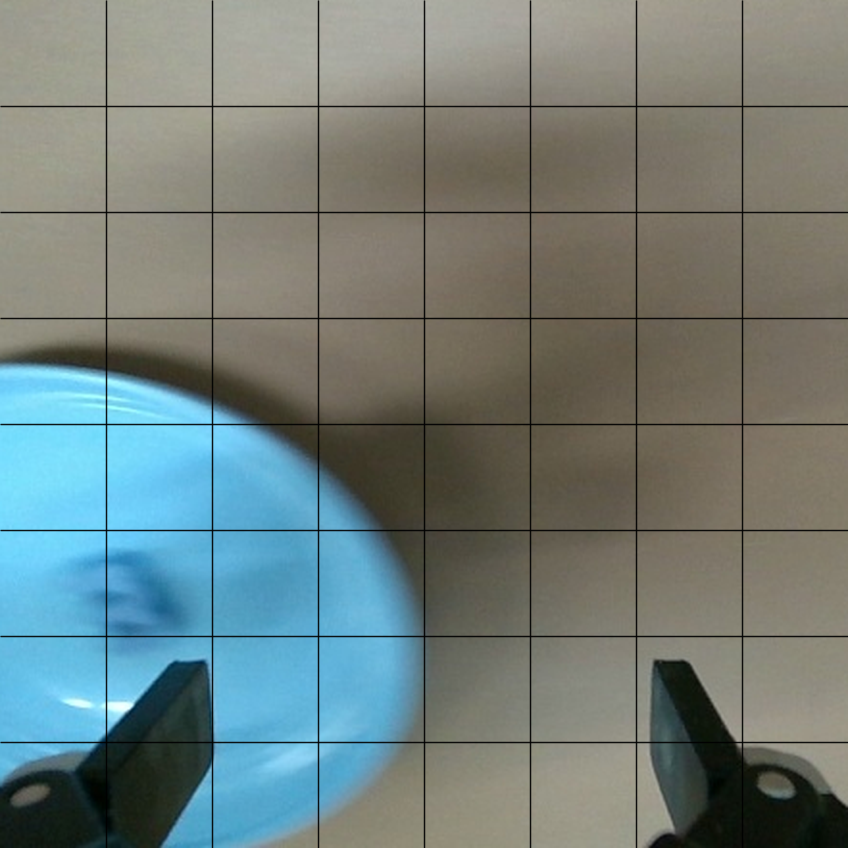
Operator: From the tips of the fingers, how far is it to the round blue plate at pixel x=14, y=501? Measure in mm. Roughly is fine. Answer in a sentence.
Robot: The distance separating the round blue plate at pixel x=14, y=501 from the fingertips is 154 mm.
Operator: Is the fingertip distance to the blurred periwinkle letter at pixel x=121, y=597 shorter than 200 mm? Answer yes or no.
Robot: yes
